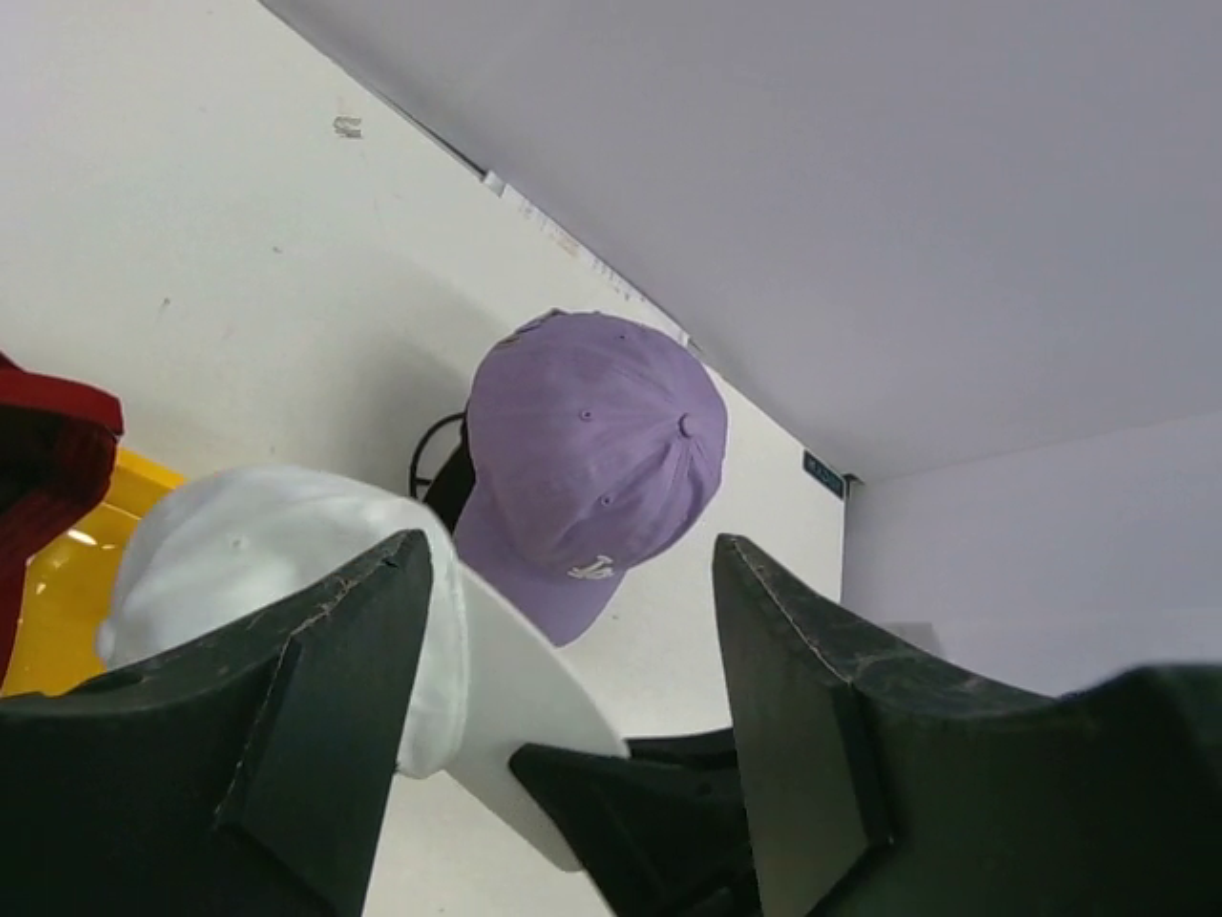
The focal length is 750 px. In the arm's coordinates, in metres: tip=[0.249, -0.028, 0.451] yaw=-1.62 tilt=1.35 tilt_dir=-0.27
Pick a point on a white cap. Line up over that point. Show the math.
White cap: at (482, 692)
Where the gripper would land: (76, 686)
Offset right in the picture: about 0.087 m
Offset up in the picture: about -0.014 m
Picture right, in the arm's axes = (cos(yaw), sin(yaw)) = (cos(-1.62), sin(-1.62)) = (-0.049, -0.999)
Picture up, in the arm's axes = (-sin(yaw), cos(yaw)) = (0.999, -0.049)
Move = offset right * picture right + offset up * picture up = 0.087 * (-0.049, -0.999) + (-0.014) * (0.999, -0.049) = (-0.018, -0.086) m
Target = tip + move = (0.249, -0.028) + (-0.018, -0.086) = (0.231, -0.114) m
Distance to move = sqrt((-0.018)^2 + (-0.086)^2) = 0.088 m
Lined up before moving (within 0.02 m)? 0.088 >= 0.02, so no
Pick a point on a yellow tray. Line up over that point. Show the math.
Yellow tray: at (69, 574)
Where the gripper would land: (76, 686)
Offset right in the picture: about -0.019 m
Offset up in the picture: about 0.063 m
Picture right, in the arm's axes = (cos(yaw), sin(yaw)) = (cos(-1.62), sin(-1.62)) = (-0.049, -0.999)
Picture up, in the arm's axes = (-sin(yaw), cos(yaw)) = (0.999, -0.049)
Move = offset right * picture right + offset up * picture up = -0.019 * (-0.049, -0.999) + 0.063 * (0.999, -0.049) = (0.064, 0.016) m
Target = tip + move = (0.249, -0.028) + (0.064, 0.016) = (0.313, -0.012) m
Distance to move = sqrt(0.064^2 + 0.016^2) = 0.066 m
Lined up before moving (within 0.02 m)? 0.066 >= 0.02, so no
